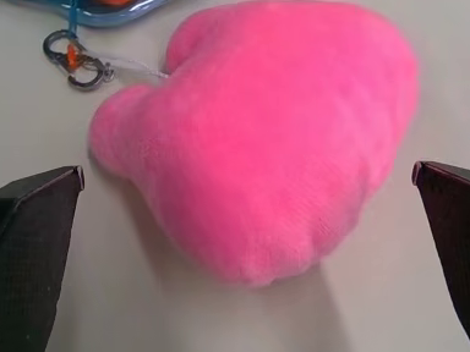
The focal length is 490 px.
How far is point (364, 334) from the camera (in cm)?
14.6
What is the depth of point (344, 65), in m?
0.121
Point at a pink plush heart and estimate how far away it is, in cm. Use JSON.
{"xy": [257, 152], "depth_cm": 10.7}
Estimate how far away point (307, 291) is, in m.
0.151
